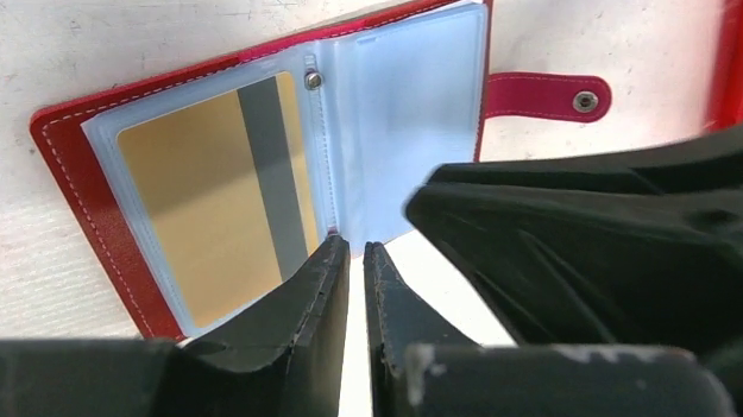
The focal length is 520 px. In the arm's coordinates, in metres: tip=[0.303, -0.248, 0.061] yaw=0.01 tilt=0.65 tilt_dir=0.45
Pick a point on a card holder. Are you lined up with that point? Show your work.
Card holder: pixel (265, 150)
Spot straight below the gripper: (286, 177)
Error right in the image ≈ -0.006 m
Error up in the image ≈ 0.013 m
Image right, in the arm's axes = (cos(yaw), sin(yaw)) = (cos(0.01), sin(0.01)) = (1.000, 0.010)
Image up, in the arm's axes = (-sin(yaw), cos(yaw)) = (-0.010, 1.000)
Move = error right × image right + error up × image up = -0.006 × (1.000, 0.010) + 0.013 × (-0.010, 1.000) = (-0.006, 0.013) m
Goal = tip + move = (0.303, -0.248) + (-0.006, 0.013) = (0.297, -0.235) m
Length of the move = √((-0.006)² + 0.013²) = 0.014 m
Lined up (within 0.02 m)? 0.014 < 0.02, so yes
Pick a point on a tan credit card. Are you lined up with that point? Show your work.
Tan credit card: pixel (213, 156)
Spot straight below the gripper: (286, 177)
Error right in the image ≈ -0.023 m
Error up in the image ≈ 0.017 m
Image right, in the arm's axes = (cos(yaw), sin(yaw)) = (cos(0.01), sin(0.01)) = (1.000, 0.010)
Image up, in the arm's axes = (-sin(yaw), cos(yaw)) = (-0.010, 1.000)
Move = error right × image right + error up × image up = -0.023 × (1.000, 0.010) + 0.017 × (-0.010, 1.000) = (-0.023, 0.017) m
Goal = tip + move = (0.303, -0.248) + (-0.023, 0.017) = (0.280, -0.231) m
Length of the move = √((-0.023)² + 0.017²) = 0.029 m
Lined up (within 0.02 m)? 0.029 ≥ 0.02, so no
